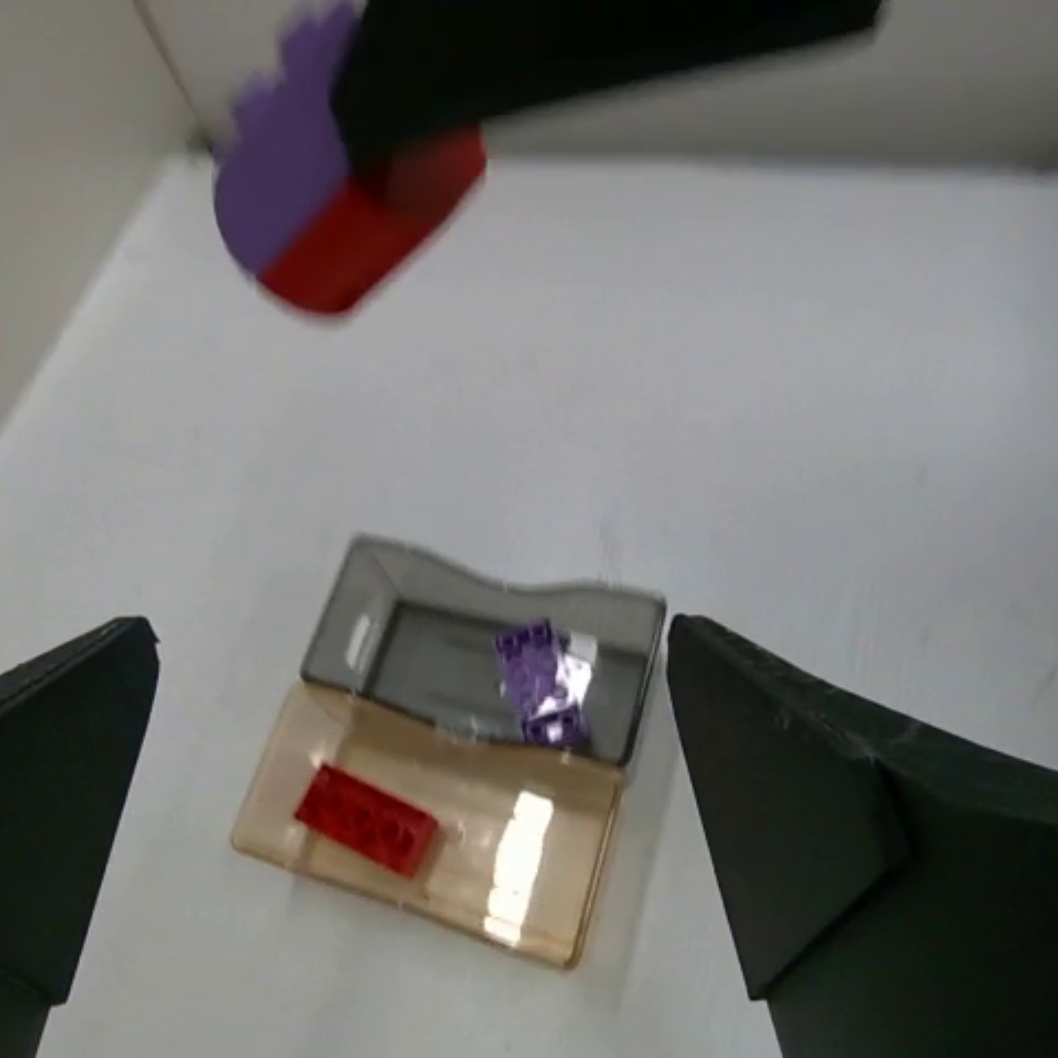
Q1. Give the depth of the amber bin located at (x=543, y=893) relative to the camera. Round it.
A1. Estimated at 40 centimeters.

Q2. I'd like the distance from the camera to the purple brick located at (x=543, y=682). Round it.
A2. Somewhere near 43 centimeters.

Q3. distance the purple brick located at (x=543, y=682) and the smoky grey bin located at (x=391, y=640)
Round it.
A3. About 10 centimeters apart.

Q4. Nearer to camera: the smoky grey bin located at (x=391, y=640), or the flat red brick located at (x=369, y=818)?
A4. The flat red brick is closer.

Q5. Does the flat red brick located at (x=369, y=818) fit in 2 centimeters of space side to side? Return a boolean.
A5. False

